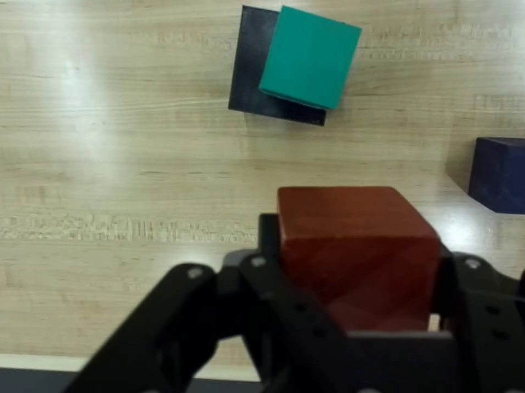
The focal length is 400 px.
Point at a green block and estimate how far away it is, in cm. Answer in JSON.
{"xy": [315, 41], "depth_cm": 21.5}
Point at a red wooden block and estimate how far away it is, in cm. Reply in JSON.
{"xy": [361, 243], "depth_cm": 12.8}
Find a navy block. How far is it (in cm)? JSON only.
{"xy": [524, 168], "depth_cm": 28.1}
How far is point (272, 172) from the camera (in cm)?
35.1
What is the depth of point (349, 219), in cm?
13.9
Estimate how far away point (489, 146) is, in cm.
30.6
